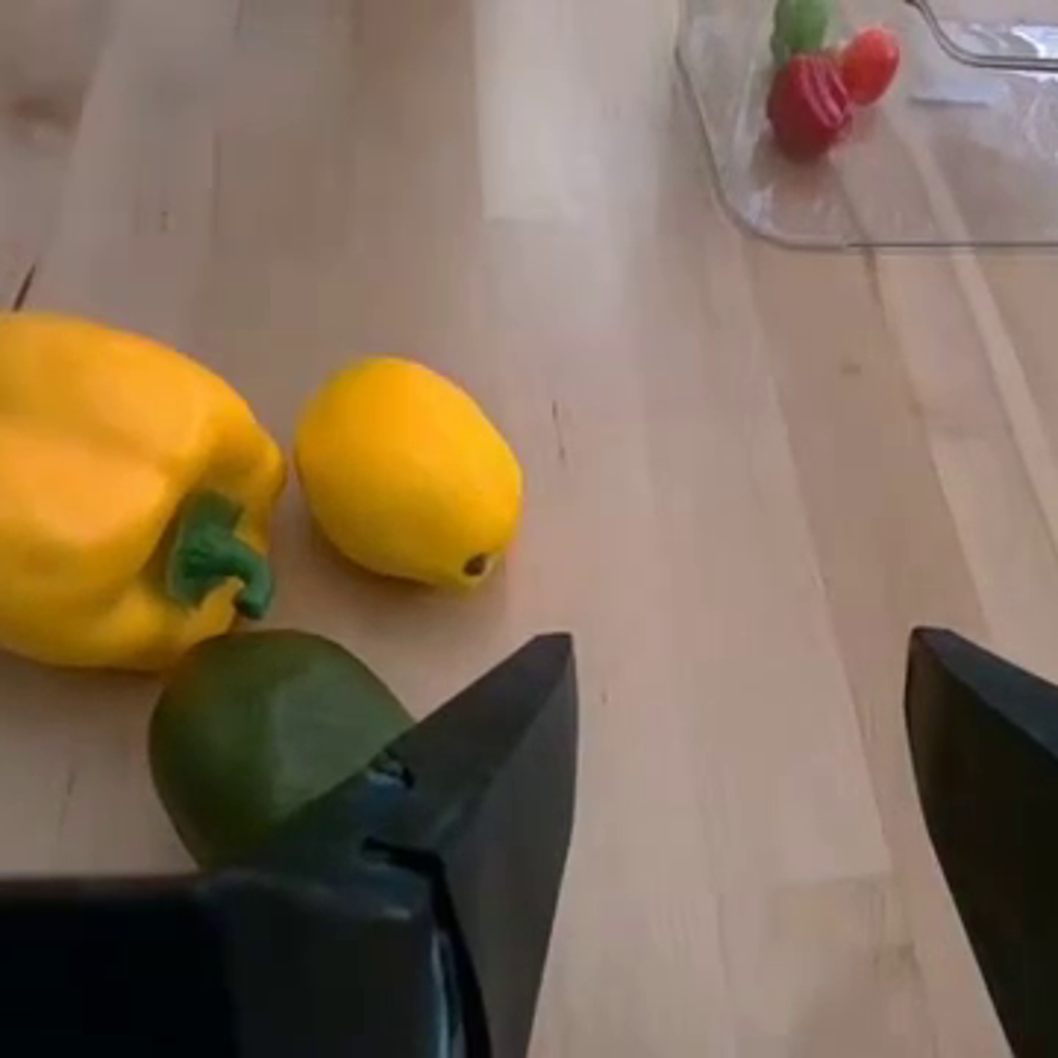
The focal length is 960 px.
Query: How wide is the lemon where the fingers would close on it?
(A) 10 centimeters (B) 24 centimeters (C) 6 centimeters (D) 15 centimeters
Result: C
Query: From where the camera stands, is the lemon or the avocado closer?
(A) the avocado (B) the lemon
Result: A
